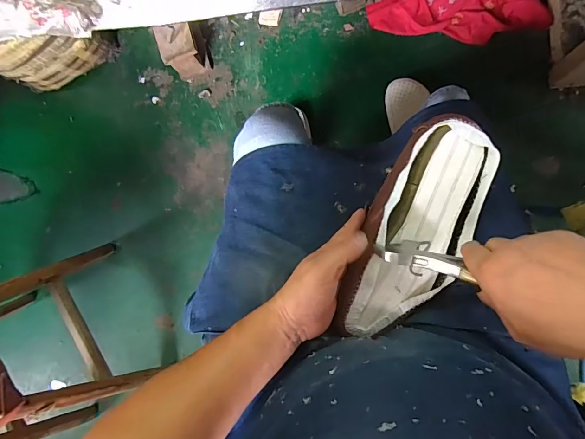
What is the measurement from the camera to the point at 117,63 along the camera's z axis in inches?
44.58

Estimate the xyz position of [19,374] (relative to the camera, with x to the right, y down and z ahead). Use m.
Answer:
(-0.752, 0.426, 1.021)

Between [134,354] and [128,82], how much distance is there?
31.47 inches

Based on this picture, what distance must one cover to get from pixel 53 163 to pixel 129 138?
10.27 inches

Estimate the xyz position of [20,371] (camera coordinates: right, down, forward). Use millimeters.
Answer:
(-753, 419, 1024)

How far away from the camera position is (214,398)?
1.072ft

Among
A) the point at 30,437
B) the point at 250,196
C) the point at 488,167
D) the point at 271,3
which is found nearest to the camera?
the point at 271,3

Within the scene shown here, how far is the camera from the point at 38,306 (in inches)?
42.54

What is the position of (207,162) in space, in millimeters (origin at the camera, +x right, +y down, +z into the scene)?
(-242, -163, 1054)

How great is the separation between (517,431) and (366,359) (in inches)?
4.68

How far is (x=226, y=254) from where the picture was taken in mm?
456

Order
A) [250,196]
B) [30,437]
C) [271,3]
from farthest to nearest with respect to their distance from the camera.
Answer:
[30,437] → [250,196] → [271,3]

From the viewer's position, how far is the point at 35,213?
1.131 m

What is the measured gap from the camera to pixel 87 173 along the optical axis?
1116 mm

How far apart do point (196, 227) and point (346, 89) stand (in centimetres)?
56.2

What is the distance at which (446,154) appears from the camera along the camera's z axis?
0.379 meters

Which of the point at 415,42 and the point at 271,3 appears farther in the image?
the point at 415,42

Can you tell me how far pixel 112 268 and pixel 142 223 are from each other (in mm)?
154

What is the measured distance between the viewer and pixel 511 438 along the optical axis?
10.12 inches

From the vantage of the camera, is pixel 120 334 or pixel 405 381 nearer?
pixel 405 381

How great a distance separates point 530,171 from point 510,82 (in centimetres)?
23.6

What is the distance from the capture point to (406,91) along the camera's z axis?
0.903 m
